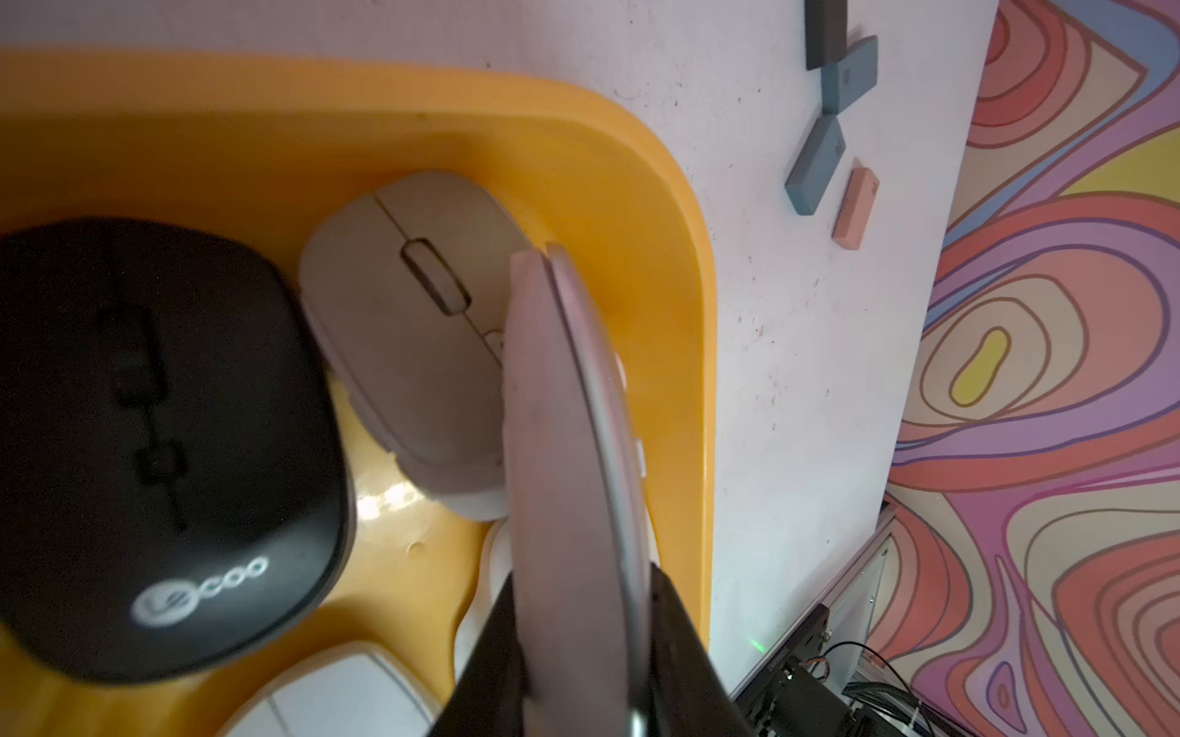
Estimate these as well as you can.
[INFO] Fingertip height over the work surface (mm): 76
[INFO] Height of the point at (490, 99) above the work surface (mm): 68
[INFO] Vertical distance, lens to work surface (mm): 135
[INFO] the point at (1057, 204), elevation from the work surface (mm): 65
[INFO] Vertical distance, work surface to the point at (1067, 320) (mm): 96
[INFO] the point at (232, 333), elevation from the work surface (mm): 24
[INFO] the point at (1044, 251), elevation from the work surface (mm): 65
